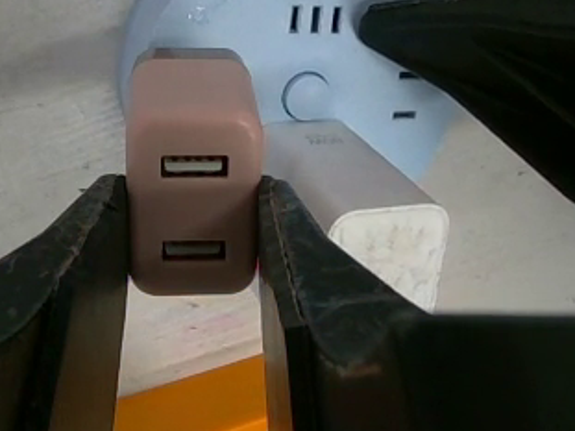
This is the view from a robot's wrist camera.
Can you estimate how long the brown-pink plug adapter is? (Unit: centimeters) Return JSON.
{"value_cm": 5.1}
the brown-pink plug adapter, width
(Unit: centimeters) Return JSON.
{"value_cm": 2.5}
